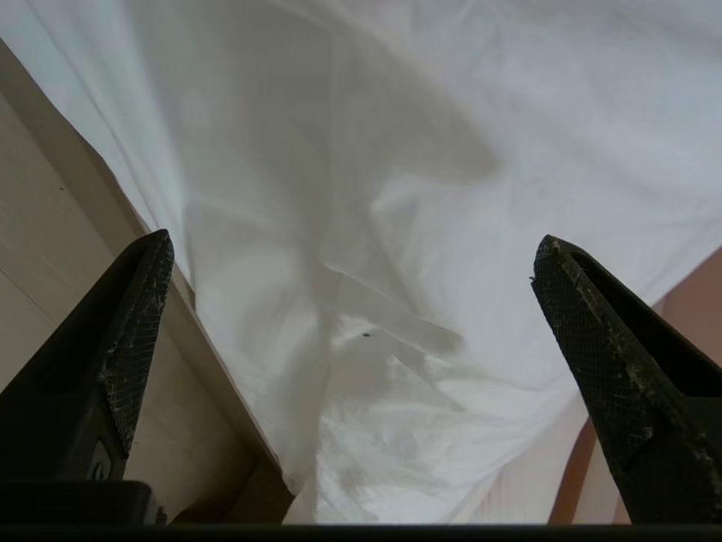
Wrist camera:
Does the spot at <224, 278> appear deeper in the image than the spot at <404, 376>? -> yes
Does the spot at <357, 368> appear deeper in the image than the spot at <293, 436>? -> no
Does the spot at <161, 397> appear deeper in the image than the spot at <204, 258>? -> yes
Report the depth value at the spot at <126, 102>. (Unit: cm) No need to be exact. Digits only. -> 25
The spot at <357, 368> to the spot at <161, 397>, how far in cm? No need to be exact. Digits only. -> 81
